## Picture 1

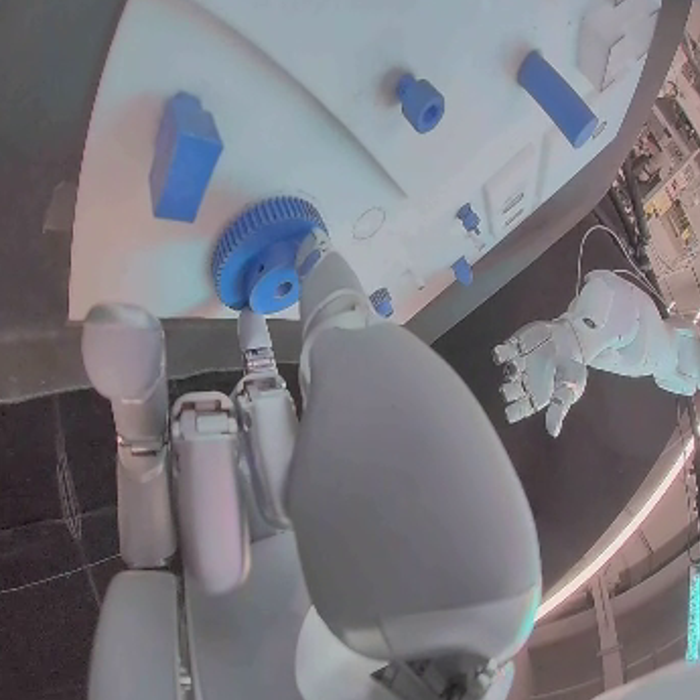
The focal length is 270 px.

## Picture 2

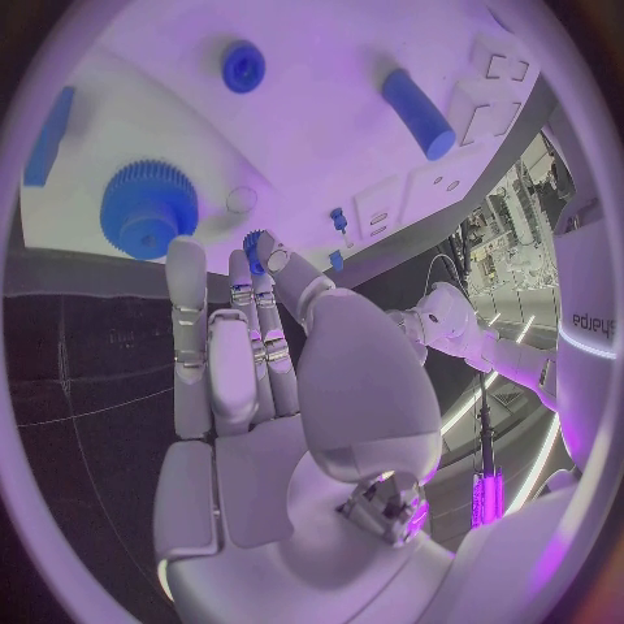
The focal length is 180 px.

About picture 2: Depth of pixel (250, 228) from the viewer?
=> ~143 millimeters.
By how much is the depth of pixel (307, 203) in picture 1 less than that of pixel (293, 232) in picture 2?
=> 57 millimeters.
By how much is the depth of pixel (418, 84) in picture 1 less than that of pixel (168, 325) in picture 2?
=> 473 millimeters.
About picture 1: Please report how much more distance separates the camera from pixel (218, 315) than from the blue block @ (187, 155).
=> ~101 millimeters.
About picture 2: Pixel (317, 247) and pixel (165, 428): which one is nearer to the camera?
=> Pixel (317, 247).
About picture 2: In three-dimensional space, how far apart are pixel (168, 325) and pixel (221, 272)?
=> ~562 millimeters.
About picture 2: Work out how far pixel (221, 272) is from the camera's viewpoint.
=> ~189 millimeters.
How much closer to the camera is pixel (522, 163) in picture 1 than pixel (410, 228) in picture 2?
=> 108 millimeters.
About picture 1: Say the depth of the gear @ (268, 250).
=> ~114 millimeters.
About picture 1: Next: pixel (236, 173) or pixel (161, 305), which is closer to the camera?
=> Pixel (236, 173).
